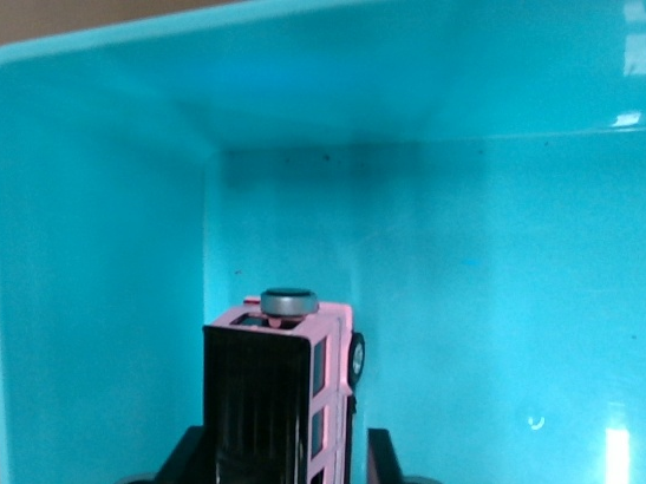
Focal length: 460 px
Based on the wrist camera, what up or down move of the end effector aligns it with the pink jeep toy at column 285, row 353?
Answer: Around 3.9 cm up, I think.
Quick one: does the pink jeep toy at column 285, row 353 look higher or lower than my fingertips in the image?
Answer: In the image, the pink jeep toy at column 285, row 353 appears higher than the fingertips.
